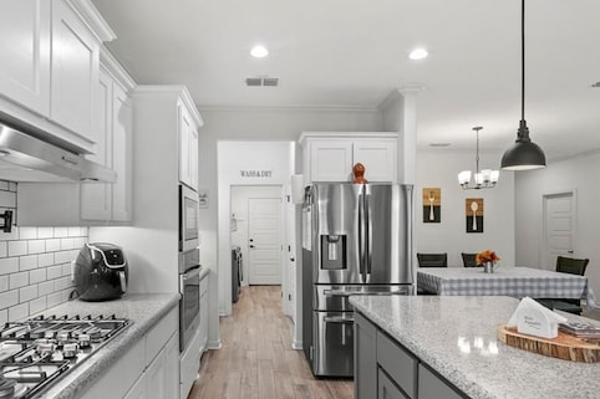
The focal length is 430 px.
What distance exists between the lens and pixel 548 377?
4.28 ft

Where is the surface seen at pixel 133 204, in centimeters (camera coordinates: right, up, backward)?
(-115, -3, -289)

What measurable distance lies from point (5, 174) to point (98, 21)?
79 centimetres

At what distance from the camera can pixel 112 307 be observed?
2.35 metres

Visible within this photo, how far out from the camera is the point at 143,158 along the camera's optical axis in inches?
115

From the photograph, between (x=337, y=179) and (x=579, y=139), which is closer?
(x=337, y=179)

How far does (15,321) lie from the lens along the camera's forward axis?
1.96m

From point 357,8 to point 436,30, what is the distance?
0.66 metres

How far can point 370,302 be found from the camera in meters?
2.49

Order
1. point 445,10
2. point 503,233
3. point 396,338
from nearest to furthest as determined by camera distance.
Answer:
point 396,338 → point 445,10 → point 503,233

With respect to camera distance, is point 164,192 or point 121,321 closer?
point 121,321

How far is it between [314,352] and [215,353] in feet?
3.82

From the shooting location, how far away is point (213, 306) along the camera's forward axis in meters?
4.51

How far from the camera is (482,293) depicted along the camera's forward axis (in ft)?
15.8

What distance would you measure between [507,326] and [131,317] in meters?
1.70

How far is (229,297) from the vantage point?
21.1 ft

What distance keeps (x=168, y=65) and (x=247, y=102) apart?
1190 mm

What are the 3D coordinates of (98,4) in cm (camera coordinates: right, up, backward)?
(-117, 113, -243)

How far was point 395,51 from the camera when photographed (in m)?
3.28

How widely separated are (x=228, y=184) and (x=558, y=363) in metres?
5.91

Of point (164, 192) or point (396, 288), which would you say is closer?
point (164, 192)

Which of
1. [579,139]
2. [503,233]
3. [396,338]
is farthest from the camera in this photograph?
[503,233]

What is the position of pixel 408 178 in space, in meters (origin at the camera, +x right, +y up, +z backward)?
(1.01, 0.20, -4.12)
